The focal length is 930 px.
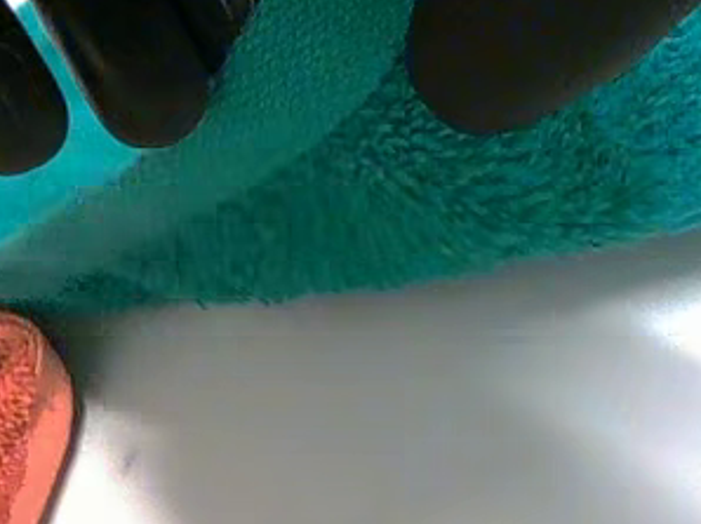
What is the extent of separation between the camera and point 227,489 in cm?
18.2

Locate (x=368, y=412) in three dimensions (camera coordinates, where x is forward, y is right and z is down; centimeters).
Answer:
(17.9, 0.3, 2.8)

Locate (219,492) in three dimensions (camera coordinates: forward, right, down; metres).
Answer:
(0.182, -0.026, 0.044)

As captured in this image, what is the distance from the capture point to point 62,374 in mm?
208

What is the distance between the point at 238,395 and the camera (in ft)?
0.636

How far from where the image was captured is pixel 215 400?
0.642ft

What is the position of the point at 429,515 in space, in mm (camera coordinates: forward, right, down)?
(163, 13, 42)

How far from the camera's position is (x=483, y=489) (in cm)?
16.3

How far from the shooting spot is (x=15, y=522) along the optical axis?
0.189 metres

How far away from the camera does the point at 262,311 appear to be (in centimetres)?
20.4

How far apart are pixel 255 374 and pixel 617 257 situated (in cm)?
7.5

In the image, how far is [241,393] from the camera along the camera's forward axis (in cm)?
19.4

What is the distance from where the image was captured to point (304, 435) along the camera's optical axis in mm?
182
